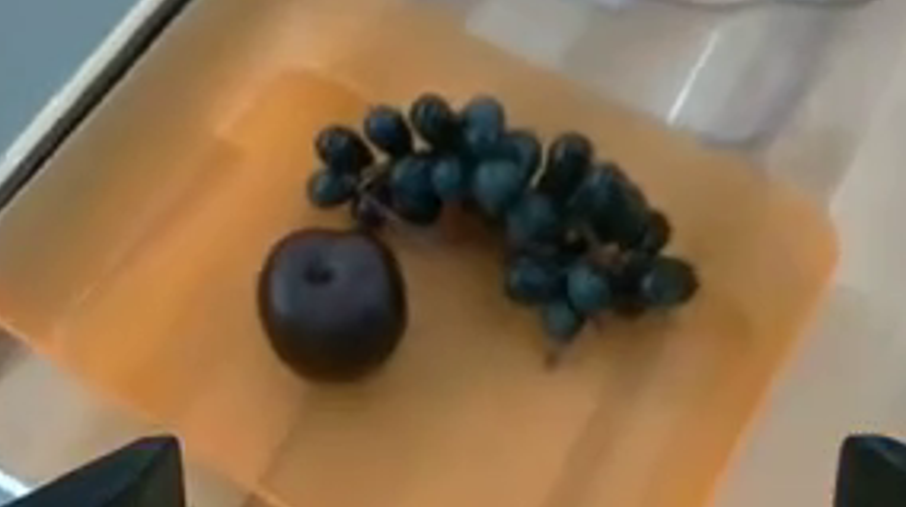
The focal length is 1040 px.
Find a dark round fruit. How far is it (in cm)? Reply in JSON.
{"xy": [333, 294], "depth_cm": 36.2}
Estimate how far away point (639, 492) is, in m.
0.383
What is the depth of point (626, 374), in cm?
40.2
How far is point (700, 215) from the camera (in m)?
0.397
